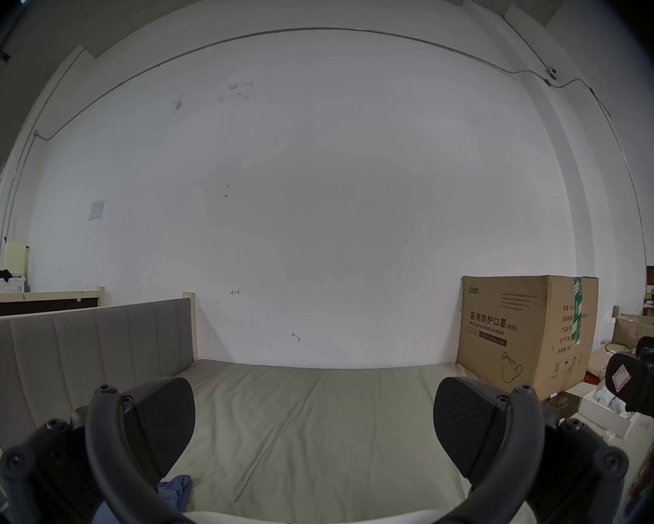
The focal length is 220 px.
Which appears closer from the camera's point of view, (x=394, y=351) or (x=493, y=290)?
(x=493, y=290)

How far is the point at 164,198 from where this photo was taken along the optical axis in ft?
3.807

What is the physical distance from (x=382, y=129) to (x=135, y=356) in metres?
1.702

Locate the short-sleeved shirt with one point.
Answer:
(177,490)

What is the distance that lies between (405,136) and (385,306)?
3.364 feet

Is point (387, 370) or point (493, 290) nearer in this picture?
point (493, 290)

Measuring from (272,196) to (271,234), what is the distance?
213mm

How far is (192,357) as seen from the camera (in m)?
1.006

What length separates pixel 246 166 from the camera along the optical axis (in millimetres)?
1181

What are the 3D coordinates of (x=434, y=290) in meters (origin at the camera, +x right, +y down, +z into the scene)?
(0.592, 0.149, 1.139)

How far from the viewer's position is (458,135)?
1209 mm

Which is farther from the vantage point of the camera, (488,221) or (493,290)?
(488,221)

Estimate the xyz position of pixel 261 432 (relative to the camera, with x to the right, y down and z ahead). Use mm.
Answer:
(-187, 496, 509)

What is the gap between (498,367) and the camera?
0.732 metres

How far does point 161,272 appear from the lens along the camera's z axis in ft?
3.680

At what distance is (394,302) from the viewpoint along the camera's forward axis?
113.0 cm

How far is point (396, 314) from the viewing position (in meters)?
1.125

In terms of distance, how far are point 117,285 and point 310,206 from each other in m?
1.440
